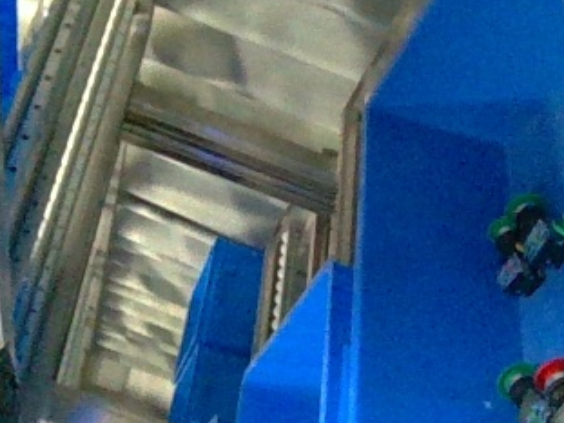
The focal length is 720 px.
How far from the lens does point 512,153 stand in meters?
0.789

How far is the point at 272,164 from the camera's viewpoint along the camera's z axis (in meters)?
1.441

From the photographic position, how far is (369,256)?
2.243 ft

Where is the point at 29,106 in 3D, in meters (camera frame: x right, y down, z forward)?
(-0.235, -0.098, 0.663)

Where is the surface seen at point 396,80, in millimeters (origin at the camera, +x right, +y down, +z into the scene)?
(119, -136, 764)

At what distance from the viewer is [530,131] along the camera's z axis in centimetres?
76.7

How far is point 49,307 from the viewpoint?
1049 millimetres

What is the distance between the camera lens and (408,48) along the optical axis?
73.0 cm

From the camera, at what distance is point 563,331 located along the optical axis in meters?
0.622

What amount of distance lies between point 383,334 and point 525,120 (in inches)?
11.51

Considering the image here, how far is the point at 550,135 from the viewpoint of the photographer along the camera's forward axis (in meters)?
0.724

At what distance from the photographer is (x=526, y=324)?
0.676 m

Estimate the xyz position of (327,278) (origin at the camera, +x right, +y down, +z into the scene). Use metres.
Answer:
(0.049, 0.074, 0.796)
